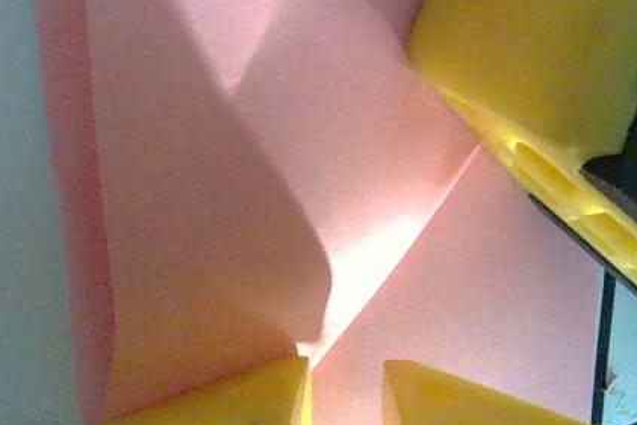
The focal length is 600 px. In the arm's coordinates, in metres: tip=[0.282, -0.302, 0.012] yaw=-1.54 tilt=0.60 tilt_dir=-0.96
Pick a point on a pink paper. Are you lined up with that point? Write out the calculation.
Pink paper: at (254, 158)
Where the gripper would land if lowered vertically: (332, 377)
Offset right in the picture ≈ -0.013 m
Offset up in the picture ≈ 0.036 m
Picture right, in the arm's axes = (cos(yaw), sin(yaw)) = (cos(-1.54), sin(-1.54)) = (0.031, -1.000)
Picture up, in the arm's axes = (-sin(yaw), cos(yaw)) = (1.000, 0.031)
Move = offset right × picture right + offset up × picture up = -0.013 × (0.031, -1.000) + 0.036 × (1.000, 0.031) = (0.036, 0.014) m
Goal = tip + move = (0.282, -0.302) + (0.036, 0.014) = (0.318, -0.288) m
Distance to move = √(0.036² + 0.014²) = 0.039 m
Lined up (within 0.02 m)? 0.039 ≥ 0.02, so no
